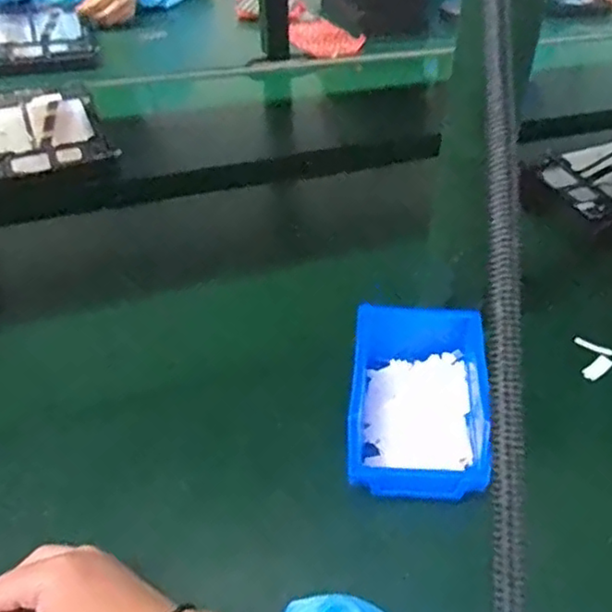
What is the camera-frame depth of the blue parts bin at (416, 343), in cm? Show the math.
Opposite edges: (418, 307), (418, 499)
True size across the line of sight ≈ 15.9 cm
Apparent size = 499 - 307 = 192 px
Focal length ≈ 630 px
Distance = focal length × true size / apparent size = 630 × 15.9 / 192 = 52.2 cm
